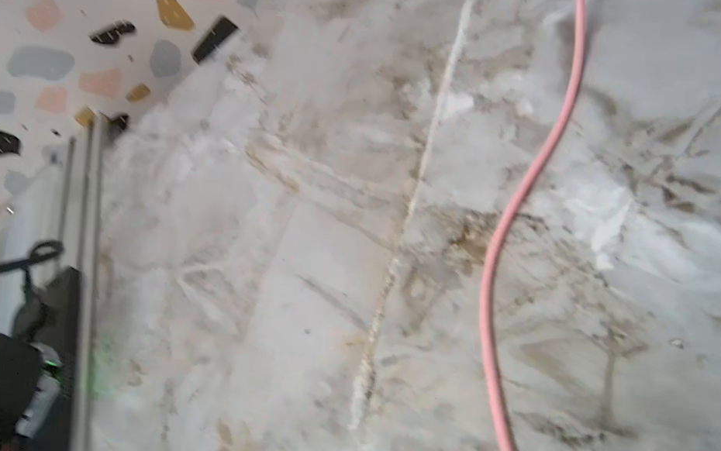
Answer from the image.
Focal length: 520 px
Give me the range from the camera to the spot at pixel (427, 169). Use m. about 0.272m
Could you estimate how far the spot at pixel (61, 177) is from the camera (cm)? about 52.4cm
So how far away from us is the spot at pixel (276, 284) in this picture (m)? about 0.285m
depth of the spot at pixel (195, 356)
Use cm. about 29.1cm
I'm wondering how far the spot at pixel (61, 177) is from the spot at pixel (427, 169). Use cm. about 42.5cm
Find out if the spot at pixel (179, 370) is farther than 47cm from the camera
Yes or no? no
